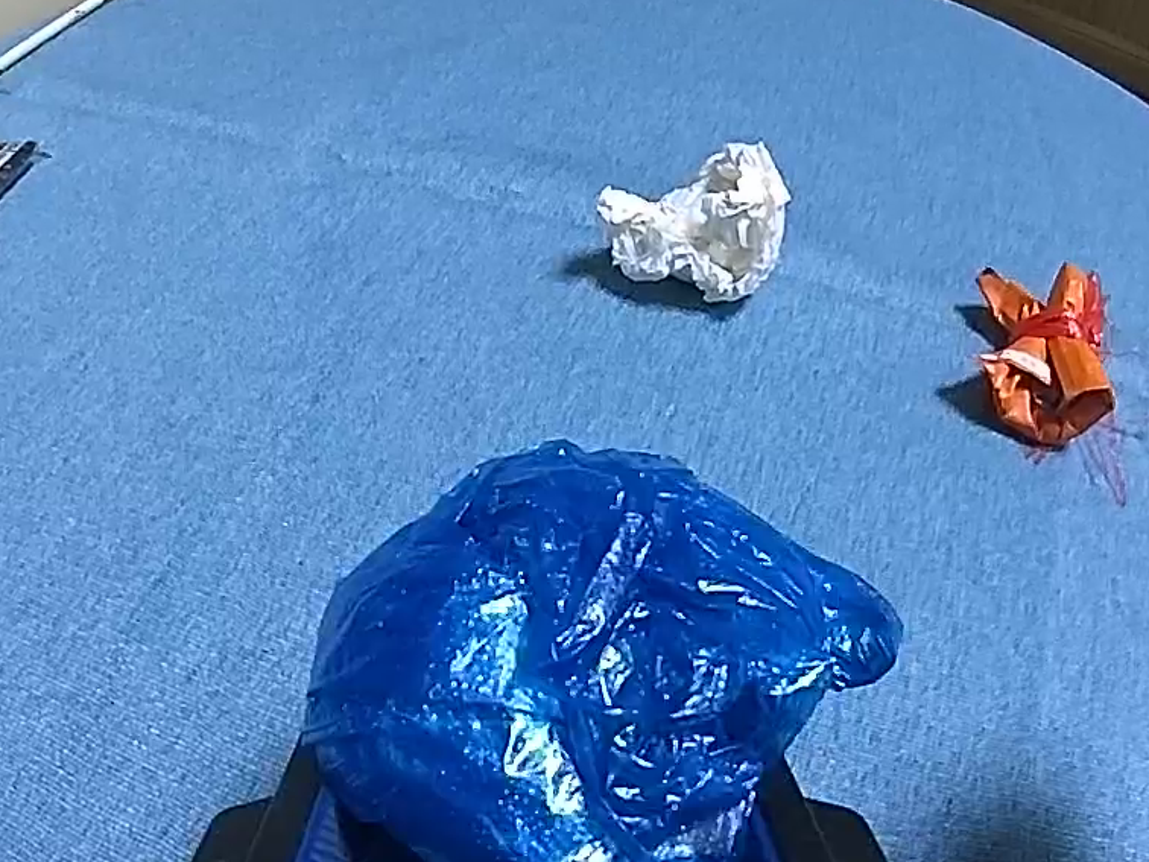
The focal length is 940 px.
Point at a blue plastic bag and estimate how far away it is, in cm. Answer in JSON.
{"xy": [558, 683], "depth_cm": 9.4}
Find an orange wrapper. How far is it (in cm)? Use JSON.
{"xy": [1047, 382], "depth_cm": 25.8}
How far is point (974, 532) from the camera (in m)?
0.241
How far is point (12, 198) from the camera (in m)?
0.354
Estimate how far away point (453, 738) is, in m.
0.092
